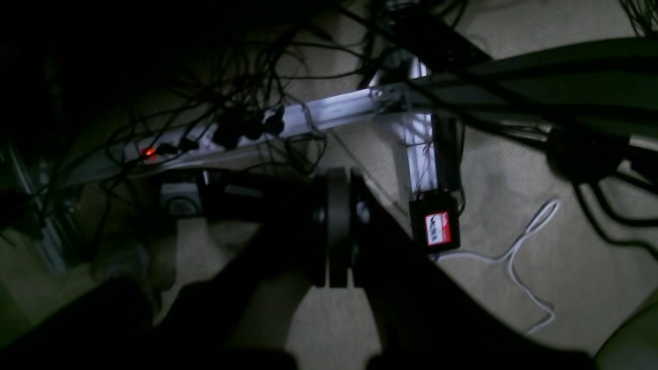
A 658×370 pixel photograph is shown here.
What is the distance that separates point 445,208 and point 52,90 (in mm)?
834

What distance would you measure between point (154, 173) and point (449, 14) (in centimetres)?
71.9

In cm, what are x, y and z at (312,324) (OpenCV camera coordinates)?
(-6.3, 38.4, 78.3)

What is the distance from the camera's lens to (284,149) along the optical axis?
0.622 metres

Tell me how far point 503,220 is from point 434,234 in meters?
0.268

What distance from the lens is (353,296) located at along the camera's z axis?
76.1 centimetres

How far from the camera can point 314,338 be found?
0.799 meters

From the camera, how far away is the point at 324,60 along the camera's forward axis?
560mm

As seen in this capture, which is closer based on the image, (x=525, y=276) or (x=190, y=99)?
(x=190, y=99)

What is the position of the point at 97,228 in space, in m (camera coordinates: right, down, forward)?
(-0.529, 0.090, 0.616)

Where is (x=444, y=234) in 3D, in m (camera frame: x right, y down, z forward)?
(0.242, 0.102, 0.615)

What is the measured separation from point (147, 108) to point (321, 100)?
35.2cm

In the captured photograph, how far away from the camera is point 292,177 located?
646 mm

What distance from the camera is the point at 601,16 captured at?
2.056 feet

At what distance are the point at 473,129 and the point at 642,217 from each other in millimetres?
582

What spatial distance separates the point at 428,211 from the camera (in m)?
0.607

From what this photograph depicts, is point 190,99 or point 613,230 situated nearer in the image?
point 190,99

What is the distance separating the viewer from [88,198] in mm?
596

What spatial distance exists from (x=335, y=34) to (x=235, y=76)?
0.217 meters

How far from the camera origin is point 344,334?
2.620 ft

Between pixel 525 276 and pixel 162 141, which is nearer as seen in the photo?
pixel 162 141
